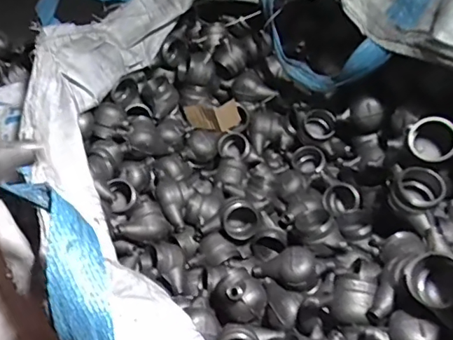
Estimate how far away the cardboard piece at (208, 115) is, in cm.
132.1
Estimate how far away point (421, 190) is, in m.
0.884
